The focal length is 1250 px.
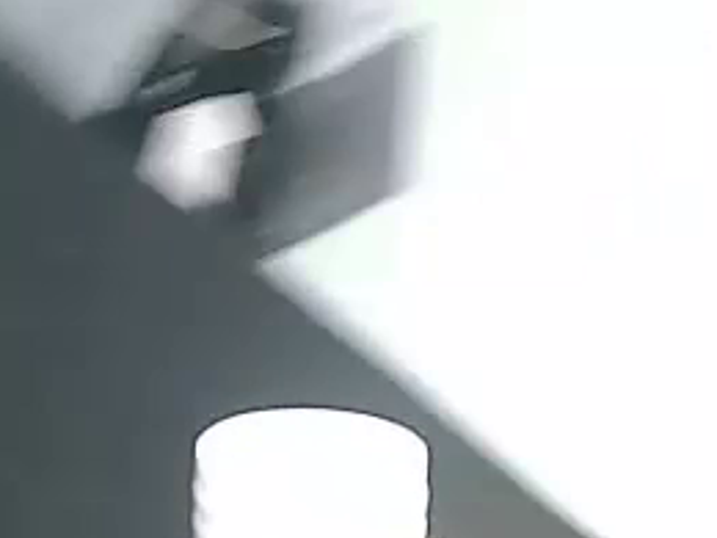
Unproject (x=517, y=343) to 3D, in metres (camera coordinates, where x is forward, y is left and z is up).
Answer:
(1.089, -0.138, -0.065)

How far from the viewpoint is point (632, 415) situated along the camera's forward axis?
957 mm

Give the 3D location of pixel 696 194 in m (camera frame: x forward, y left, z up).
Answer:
(1.057, -0.281, 0.062)

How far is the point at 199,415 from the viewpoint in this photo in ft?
1.595

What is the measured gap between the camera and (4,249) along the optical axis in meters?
0.438

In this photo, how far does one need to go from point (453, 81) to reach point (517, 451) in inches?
21.38

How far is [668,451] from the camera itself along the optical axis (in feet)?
2.999

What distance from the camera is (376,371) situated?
0.587 metres

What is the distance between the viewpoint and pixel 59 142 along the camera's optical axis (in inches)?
18.79

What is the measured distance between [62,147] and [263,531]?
382 mm

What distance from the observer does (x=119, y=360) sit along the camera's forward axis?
0.463m

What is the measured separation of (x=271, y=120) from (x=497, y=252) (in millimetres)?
567

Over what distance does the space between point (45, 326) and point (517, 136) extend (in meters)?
0.890

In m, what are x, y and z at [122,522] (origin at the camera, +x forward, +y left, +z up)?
(0.436, 0.083, -0.090)

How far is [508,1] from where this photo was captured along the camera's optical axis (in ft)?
4.726

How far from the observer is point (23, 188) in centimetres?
45.4

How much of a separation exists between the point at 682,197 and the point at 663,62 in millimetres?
184

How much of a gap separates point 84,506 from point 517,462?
623 mm
